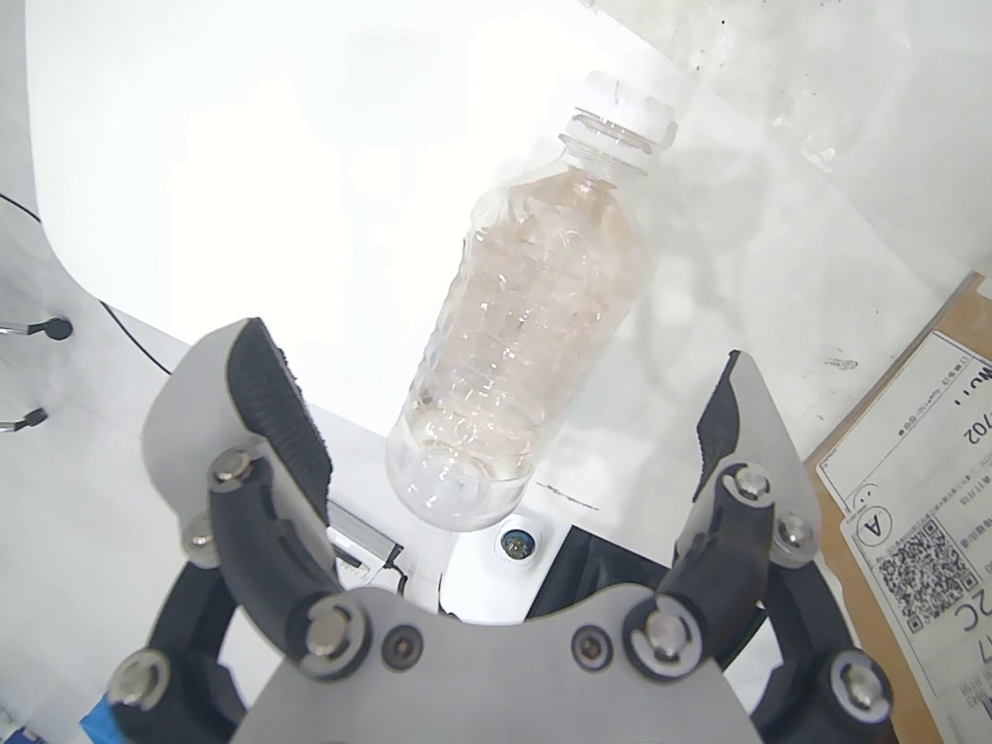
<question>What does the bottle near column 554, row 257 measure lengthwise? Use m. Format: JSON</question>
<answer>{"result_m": 0.174}</answer>
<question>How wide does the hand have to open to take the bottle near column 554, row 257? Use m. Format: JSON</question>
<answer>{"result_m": 0.061}</answer>
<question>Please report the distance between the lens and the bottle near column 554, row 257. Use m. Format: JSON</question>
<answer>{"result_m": 0.152}</answer>
